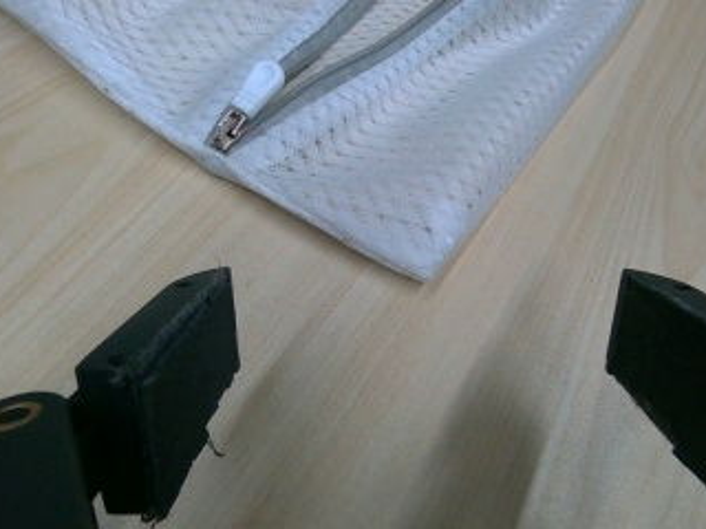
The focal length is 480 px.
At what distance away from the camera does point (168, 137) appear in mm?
150

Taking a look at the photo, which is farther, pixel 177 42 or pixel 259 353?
pixel 177 42

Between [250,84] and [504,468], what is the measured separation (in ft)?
0.422

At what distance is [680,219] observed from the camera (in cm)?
14.6

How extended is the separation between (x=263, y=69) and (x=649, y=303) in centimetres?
12.6

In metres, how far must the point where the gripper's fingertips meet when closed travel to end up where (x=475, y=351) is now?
0.023

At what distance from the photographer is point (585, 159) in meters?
0.156

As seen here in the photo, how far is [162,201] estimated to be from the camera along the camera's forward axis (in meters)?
0.140

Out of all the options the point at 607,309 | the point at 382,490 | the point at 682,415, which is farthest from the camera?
the point at 607,309

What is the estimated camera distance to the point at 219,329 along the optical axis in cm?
8.7

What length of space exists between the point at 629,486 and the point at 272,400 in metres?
0.086

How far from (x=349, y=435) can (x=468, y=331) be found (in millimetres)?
40

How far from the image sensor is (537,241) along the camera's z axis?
13.9 cm

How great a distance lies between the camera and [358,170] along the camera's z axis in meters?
0.150

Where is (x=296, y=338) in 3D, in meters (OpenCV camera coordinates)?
(-0.014, 0.019, 0.122)

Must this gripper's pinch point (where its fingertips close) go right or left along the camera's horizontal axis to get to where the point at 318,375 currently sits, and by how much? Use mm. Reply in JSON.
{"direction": "left", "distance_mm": 25}

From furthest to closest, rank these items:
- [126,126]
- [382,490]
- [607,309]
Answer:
[126,126] → [607,309] → [382,490]

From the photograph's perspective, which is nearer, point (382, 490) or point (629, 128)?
point (382, 490)

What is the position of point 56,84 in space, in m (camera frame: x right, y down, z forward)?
(-0.096, -0.058, 0.160)

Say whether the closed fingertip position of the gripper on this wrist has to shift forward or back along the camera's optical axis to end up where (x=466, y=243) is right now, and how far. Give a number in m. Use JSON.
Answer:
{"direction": "forward", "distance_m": 0.025}

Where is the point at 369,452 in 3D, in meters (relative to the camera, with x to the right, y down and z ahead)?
(0.004, 0.043, 0.109)

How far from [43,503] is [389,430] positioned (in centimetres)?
7.7

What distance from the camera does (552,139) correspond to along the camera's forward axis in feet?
0.523

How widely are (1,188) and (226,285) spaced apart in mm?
94

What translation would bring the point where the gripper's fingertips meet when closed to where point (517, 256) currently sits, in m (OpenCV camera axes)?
(0.031, -0.010, 0.024)

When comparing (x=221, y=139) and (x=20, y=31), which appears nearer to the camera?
(x=221, y=139)

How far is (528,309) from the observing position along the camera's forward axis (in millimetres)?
128
